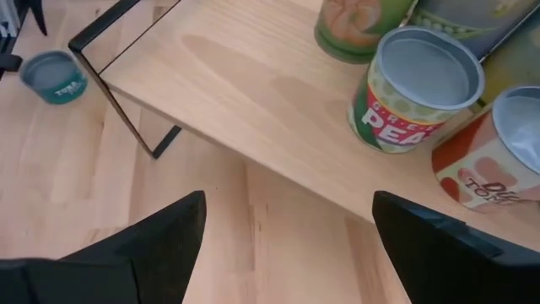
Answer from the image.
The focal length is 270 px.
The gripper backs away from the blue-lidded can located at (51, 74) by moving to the right.
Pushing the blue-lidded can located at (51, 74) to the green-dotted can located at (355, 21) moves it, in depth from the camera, closer
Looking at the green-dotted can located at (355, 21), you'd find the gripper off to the left in this shot.
